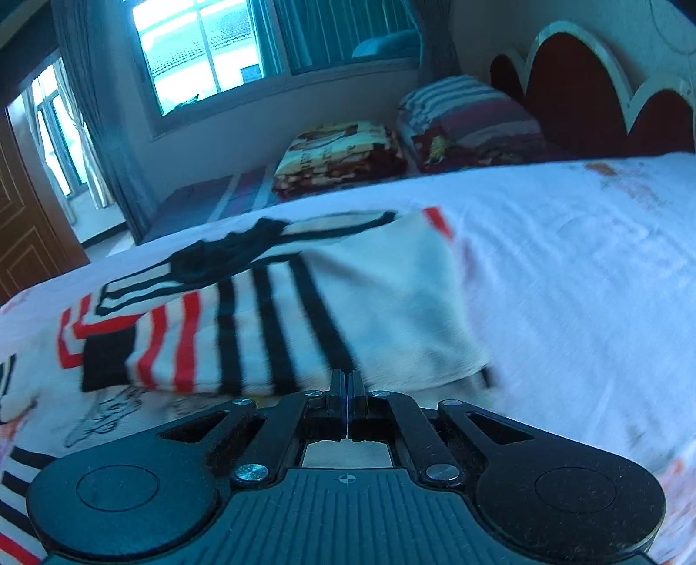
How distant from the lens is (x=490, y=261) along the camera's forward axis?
26.9 centimetres

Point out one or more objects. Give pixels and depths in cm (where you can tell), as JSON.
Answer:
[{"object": "window", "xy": [209, 44]}, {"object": "red headboard", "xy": [574, 91], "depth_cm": 82.0}, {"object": "folded patterned blanket", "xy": [339, 155], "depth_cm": 109.2}, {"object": "wooden door", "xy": [25, 226]}, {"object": "white small shirt", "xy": [270, 312], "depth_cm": 26.2}, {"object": "white bed sheet", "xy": [565, 282], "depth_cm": 23.1}]

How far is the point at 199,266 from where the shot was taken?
0.360 m

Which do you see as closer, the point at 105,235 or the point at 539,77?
the point at 539,77

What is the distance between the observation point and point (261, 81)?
4.557 feet

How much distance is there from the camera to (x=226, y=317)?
10.53 inches

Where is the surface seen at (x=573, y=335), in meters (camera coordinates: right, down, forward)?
(0.163, 0.025, 0.194)

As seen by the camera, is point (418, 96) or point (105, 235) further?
point (105, 235)

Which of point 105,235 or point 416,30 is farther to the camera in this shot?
point 105,235

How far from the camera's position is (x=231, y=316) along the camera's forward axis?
268 millimetres

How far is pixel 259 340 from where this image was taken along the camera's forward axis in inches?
9.48

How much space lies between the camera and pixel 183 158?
1525 mm

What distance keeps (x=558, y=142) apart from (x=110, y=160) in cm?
221.0

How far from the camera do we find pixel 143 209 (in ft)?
5.002

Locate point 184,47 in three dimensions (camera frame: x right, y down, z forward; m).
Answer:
(-0.942, -1.451, 1.238)

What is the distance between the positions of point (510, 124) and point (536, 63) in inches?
17.55

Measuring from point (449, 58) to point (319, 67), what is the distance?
27.50 inches
